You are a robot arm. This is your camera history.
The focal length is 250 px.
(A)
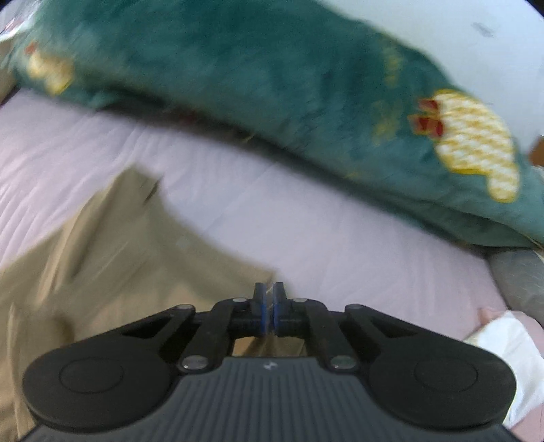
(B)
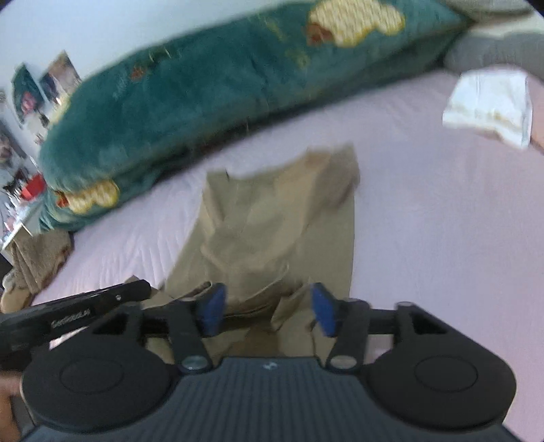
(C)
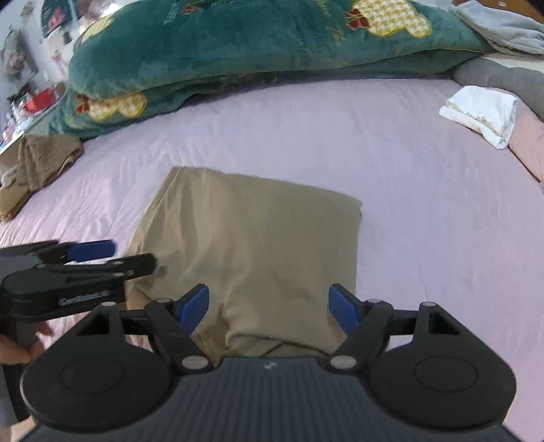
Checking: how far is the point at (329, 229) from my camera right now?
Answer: About 8.9 inches.
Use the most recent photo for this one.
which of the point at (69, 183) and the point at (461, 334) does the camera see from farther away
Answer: The point at (69, 183).
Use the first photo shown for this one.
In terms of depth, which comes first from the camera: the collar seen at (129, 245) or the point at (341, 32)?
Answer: The collar seen at (129, 245).
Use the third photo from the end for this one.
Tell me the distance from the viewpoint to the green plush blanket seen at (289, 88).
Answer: About 11.7 inches.
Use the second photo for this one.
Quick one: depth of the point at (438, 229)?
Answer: About 8.3 inches.
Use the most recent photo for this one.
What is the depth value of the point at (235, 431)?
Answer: About 1.4 inches.
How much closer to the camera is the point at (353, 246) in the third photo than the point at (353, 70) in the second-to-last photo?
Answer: 10.8 inches.
